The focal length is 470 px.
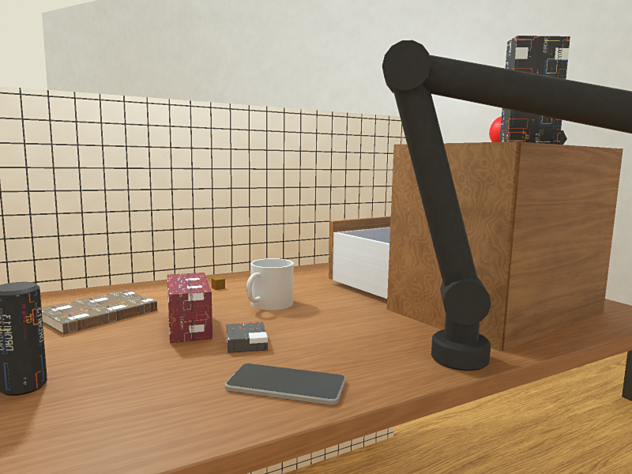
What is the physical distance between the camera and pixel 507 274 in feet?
2.40

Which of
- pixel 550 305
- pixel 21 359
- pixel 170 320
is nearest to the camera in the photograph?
pixel 21 359

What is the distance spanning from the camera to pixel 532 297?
0.78m

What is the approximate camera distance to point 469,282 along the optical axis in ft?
2.16

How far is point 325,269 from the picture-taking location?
1283 millimetres

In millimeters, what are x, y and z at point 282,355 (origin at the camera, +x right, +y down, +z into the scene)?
(-51, 181, 718)

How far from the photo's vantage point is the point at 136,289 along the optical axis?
106.0 cm

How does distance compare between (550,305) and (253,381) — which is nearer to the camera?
(253,381)

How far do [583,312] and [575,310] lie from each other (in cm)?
3.4

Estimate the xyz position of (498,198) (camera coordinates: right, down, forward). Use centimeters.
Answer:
(28.2, -5.9, 72.7)

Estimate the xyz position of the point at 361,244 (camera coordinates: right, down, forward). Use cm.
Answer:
(9.9, 1.6, 102.8)

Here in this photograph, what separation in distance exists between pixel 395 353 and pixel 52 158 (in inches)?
36.35

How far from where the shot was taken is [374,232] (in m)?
1.17

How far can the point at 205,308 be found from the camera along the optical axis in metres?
0.77

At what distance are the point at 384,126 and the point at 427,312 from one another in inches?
34.19

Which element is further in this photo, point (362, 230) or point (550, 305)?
point (362, 230)

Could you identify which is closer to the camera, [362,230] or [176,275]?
[176,275]

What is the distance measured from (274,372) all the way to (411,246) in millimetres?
376

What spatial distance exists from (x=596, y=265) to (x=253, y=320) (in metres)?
0.66

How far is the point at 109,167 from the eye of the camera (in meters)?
1.18

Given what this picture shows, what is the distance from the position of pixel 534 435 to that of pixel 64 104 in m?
1.94

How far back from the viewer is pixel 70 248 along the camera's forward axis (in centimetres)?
116.8

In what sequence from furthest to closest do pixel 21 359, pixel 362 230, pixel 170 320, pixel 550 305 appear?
1. pixel 362 230
2. pixel 550 305
3. pixel 170 320
4. pixel 21 359
